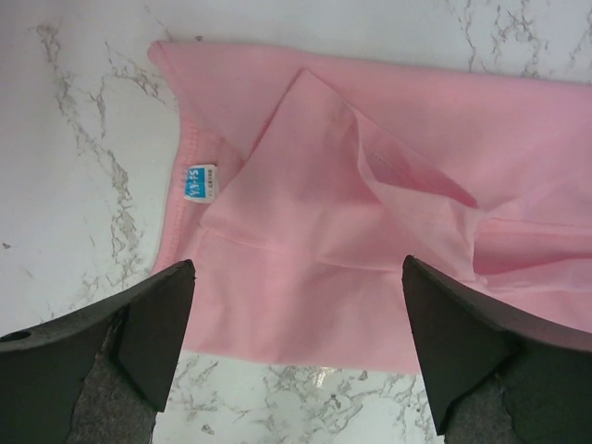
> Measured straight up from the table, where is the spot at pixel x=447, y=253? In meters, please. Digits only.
0.042
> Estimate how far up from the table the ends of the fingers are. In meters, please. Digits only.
0.108
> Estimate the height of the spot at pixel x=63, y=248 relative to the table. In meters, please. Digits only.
0.000
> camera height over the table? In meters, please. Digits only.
0.252
